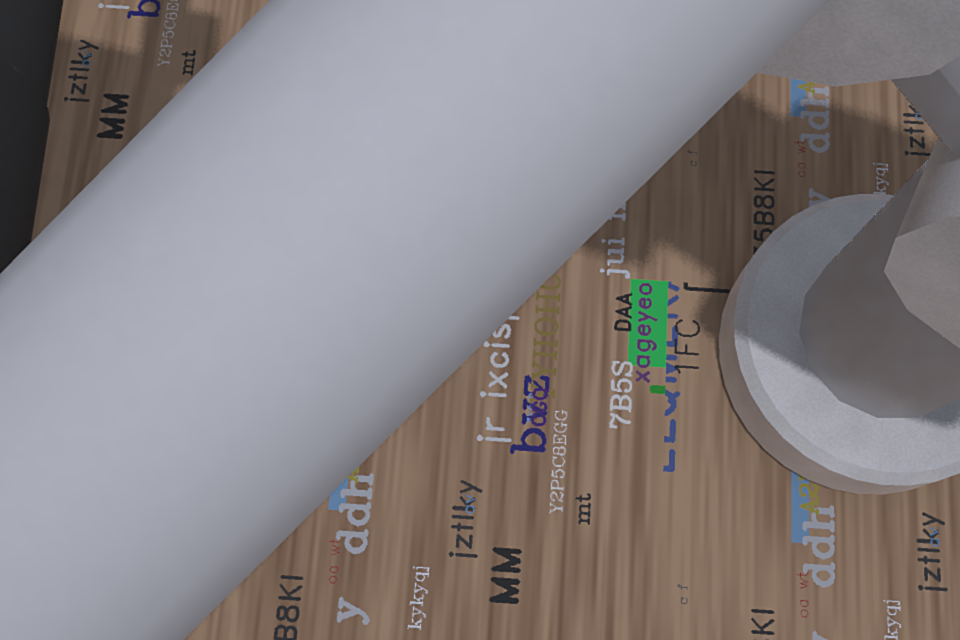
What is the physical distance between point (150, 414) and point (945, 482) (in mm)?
351

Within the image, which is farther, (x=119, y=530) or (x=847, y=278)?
(x=847, y=278)

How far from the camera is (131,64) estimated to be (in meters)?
0.472

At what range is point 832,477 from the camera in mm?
405

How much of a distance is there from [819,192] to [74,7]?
12.64 inches

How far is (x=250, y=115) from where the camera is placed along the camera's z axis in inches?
6.33

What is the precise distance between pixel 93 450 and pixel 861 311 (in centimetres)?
25.4

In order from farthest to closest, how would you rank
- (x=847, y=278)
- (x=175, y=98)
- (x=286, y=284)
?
1. (x=847, y=278)
2. (x=175, y=98)
3. (x=286, y=284)

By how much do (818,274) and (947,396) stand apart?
0.070 meters

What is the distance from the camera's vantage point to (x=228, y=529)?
0.170m

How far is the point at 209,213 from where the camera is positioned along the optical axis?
6.25 inches

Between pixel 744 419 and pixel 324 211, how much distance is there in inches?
11.76

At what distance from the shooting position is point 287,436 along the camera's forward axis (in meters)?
0.166

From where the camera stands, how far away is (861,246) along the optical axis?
0.346 meters

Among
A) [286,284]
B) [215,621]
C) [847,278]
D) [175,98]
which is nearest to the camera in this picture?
[286,284]

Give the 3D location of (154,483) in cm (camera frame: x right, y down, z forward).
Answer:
(-4.7, 2.3, 16.1)

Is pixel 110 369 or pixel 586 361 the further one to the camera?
pixel 586 361

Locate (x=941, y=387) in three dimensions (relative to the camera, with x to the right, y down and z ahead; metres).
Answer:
(0.142, 0.021, 0.347)

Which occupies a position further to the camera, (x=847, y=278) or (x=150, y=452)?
(x=847, y=278)

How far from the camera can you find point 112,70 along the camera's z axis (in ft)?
1.547

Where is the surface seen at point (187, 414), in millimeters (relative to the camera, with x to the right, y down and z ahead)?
(-41, 13, 160)

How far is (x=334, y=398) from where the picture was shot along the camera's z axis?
0.167 meters

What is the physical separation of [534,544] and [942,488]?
15.6cm
